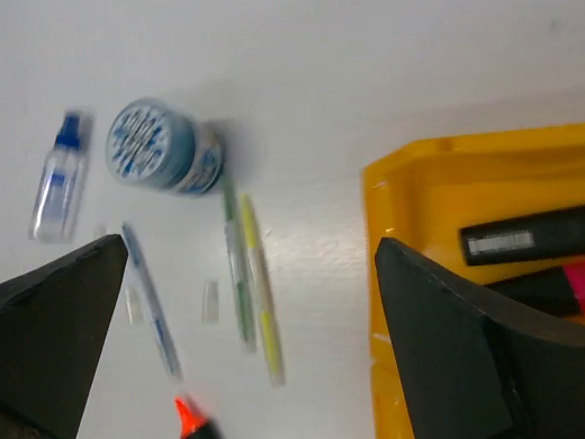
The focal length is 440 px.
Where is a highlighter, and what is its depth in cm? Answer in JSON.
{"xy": [578, 230], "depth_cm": 23.7}
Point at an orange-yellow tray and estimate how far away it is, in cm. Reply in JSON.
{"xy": [437, 187], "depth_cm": 28.5}
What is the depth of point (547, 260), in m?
0.25
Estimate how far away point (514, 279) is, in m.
0.25
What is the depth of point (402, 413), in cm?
24.0
